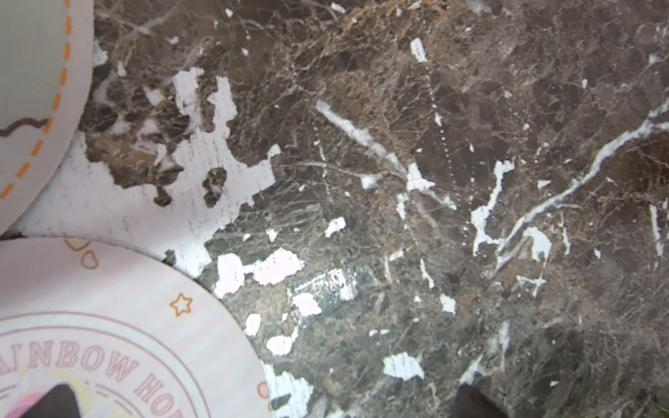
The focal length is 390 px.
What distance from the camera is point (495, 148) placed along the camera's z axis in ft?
0.73

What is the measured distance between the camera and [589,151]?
0.26 meters

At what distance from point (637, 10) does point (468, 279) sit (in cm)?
18.9

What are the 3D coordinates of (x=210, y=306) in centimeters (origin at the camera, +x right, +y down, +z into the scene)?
(-5.0, 3.6, 15.3)

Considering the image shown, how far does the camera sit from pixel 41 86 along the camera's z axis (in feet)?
0.36

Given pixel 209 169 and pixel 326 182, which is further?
pixel 326 182

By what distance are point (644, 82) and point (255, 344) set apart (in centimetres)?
28.4

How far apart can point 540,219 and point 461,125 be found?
0.266 feet

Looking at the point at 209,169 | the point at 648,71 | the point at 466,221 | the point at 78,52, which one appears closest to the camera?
the point at 78,52

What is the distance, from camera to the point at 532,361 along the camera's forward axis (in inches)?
10.43

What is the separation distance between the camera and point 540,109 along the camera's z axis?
0.24 metres

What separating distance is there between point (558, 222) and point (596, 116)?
0.06 m

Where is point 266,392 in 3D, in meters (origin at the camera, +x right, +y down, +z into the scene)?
(-0.030, 0.073, 0.172)

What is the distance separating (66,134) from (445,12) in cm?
17.2

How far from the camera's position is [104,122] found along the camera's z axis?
0.12 metres

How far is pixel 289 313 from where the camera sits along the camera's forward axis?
0.571 feet

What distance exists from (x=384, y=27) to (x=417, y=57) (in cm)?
2.2

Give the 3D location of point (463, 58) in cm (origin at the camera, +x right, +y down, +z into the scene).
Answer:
(6.1, -7.0, 20.3)

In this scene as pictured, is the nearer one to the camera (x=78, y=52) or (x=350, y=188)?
(x=78, y=52)

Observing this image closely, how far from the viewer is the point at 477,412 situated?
9.4cm

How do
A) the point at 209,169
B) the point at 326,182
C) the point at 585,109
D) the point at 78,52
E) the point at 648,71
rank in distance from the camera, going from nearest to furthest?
the point at 78,52 < the point at 209,169 < the point at 326,182 < the point at 585,109 < the point at 648,71

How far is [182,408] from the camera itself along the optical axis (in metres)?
0.15

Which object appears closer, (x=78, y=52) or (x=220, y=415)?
(x=78, y=52)
